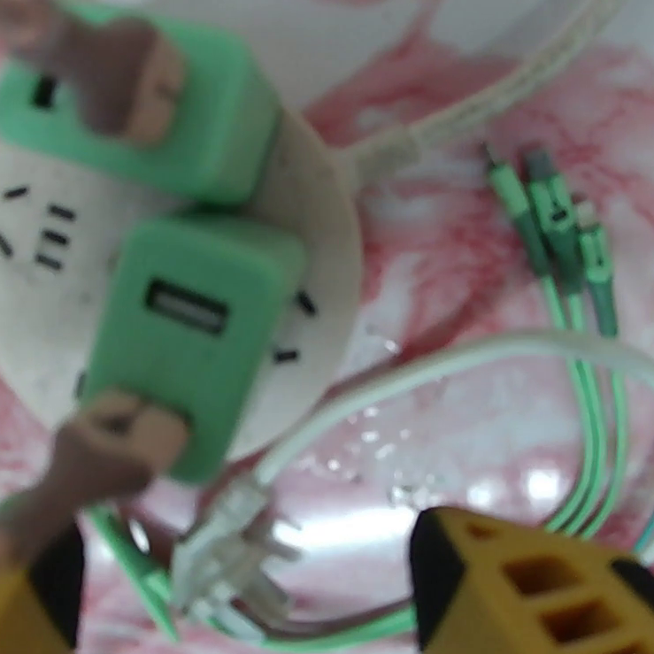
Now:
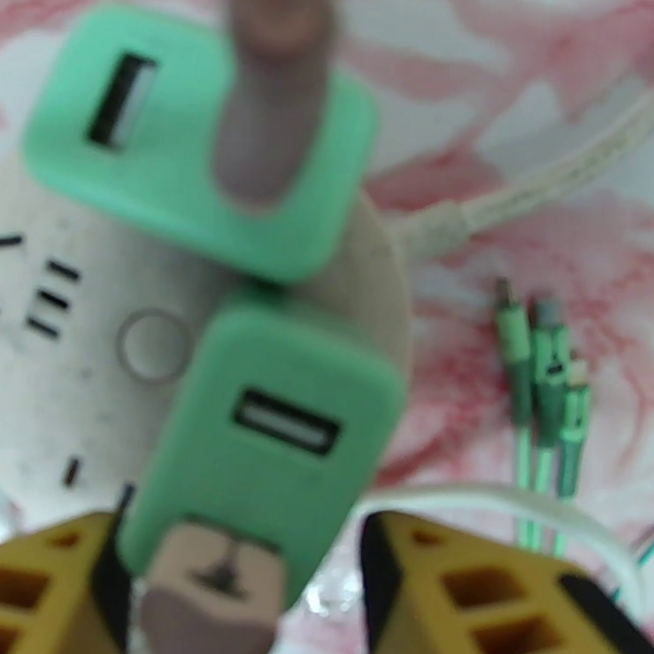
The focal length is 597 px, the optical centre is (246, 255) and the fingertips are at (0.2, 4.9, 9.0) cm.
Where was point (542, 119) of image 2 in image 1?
out of view
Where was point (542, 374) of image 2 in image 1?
[548, 223]
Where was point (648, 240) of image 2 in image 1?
[621, 76]
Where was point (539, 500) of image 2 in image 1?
[584, 341]
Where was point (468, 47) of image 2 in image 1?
out of view
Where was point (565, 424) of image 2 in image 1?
[587, 266]
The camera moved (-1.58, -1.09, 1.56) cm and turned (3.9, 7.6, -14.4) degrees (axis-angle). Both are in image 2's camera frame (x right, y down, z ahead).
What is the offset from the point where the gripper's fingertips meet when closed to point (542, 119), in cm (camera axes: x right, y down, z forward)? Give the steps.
In image 1: out of view, so can't triangulate
Depth ≈ 13.6 cm
Right of the camera ≈ 7.6 cm
Down from the camera ≈ -3.5 cm
Offset = (right, down, depth) − fingertips = (7.6, -3.5, 13.6) − (0.2, 4.9, 9.0) = (7.4, -8.4, 4.6) cm
Between the fingers? no
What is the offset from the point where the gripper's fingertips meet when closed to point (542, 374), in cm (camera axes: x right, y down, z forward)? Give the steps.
In image 1: (548, 223)
Lens distortion: small
Corrected for the turn = (548, 223) rotated by (-3.9, -7.6, 14.4) degrees = (449, 326)
Shift in x = 449 − 542 = -93 px
Pixels from centre = 449 − 246 = 203 px
Depth = (focal length × move right − pixels from centre × move ahead) / shift = (597 × (-1.58) − 203 × 1.56) / (-93) = (-943.26 − 316.68) / (-93) = -1259.94 / (-93) = 13.5 cm
Right of the camera ≈ 7.6 cm
Down from the camera ≈ 3.0 cm
Offset = (right, down, depth) − fingertips = (7.6, 3.0, 13.5) − (0.2, 4.9, 9.0) = (7.4, -1.9, 4.5) cm
Between the fingers? no
